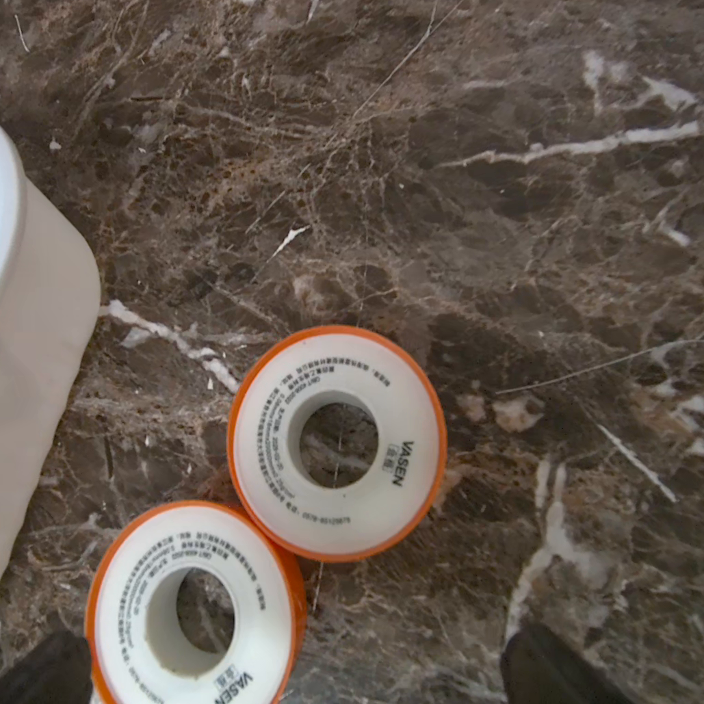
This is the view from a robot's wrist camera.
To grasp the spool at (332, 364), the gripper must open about 7.2cm.
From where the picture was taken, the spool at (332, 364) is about 15.8cm away.
